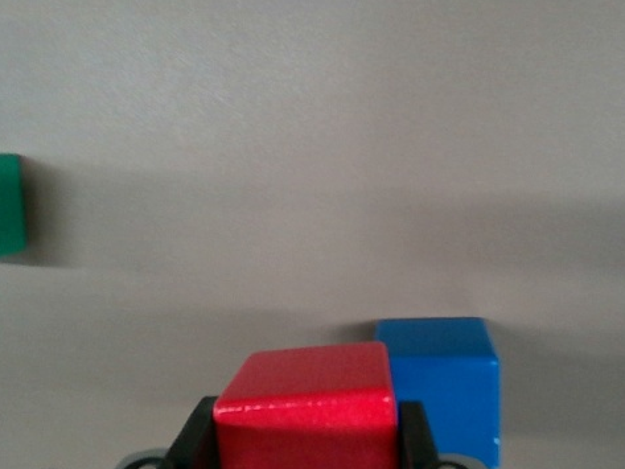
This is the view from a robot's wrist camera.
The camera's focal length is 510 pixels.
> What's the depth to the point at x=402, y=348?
21 cm.
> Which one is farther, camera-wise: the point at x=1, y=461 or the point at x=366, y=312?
The point at x=1, y=461.
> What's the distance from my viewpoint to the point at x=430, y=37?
22 cm.
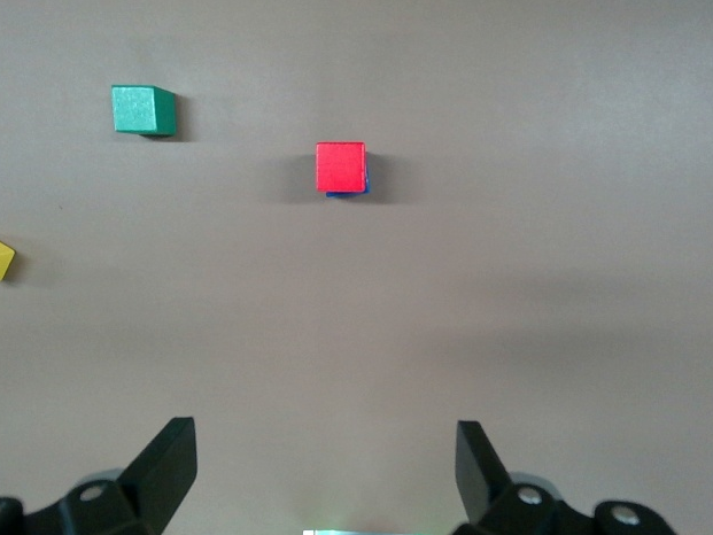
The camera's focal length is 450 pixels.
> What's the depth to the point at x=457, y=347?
59 cm.
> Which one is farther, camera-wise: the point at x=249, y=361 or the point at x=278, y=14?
The point at x=249, y=361.
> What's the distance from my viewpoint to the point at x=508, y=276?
57 cm.
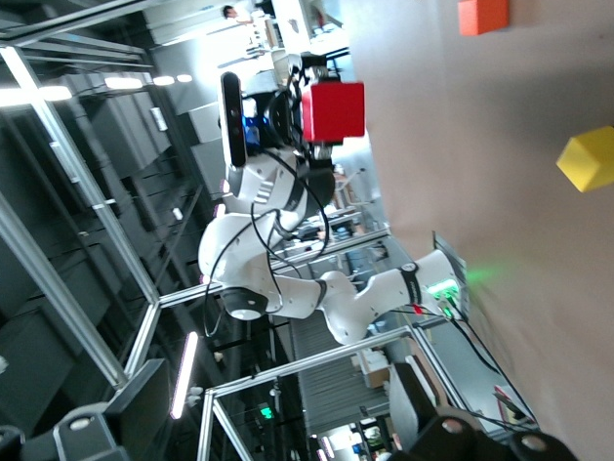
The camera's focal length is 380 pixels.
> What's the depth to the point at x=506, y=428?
102 cm.
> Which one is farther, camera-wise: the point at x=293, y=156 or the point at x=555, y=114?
The point at x=555, y=114.
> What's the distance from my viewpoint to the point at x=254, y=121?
43 cm.
